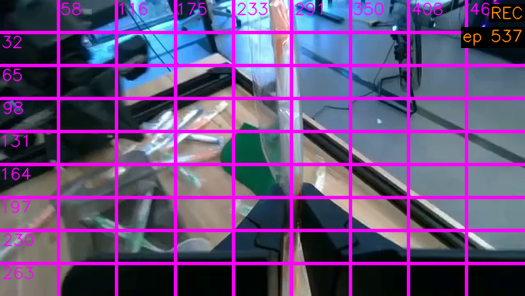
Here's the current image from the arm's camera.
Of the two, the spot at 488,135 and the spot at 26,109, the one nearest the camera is the spot at 26,109.
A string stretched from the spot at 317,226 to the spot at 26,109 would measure 31.0 centimetres.
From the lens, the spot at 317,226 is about 7.0 centimetres away.
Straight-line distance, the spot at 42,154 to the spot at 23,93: 35.8 centimetres.
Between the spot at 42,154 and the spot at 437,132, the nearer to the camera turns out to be the spot at 42,154.
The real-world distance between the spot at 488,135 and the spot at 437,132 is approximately 29.4 centimetres.
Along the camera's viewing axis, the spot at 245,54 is 266.6 centimetres out.
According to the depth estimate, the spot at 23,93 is 25.7 centimetres from the camera.
